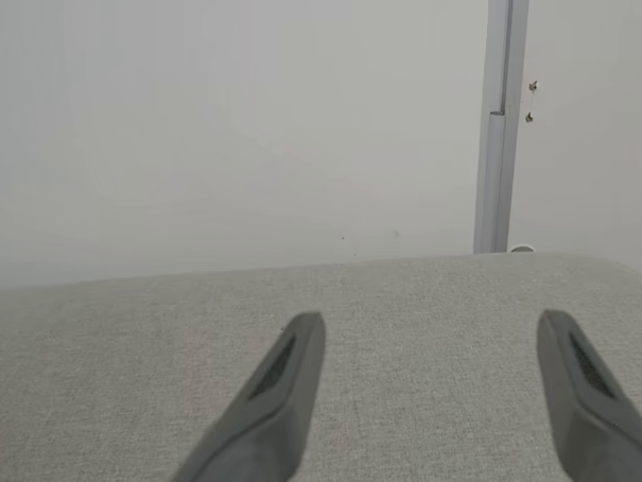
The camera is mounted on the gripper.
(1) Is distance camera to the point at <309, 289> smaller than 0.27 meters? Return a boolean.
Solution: false
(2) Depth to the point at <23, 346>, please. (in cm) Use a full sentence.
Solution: Looking through the camera, the point at <23, 346> is about 37.3 centimeters away.
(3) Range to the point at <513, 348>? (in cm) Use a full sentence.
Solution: In camera coordinates, the point at <513, 348> has a depth of 33.4 centimeters.
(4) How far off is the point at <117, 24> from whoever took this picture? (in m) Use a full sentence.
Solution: Looking through the camera, the point at <117, 24> is about 0.529 meters away.
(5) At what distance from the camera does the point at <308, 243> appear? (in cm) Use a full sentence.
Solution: The point at <308, 243> has a depth from the camera of 64.2 centimeters.
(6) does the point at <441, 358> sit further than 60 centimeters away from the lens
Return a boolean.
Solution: false
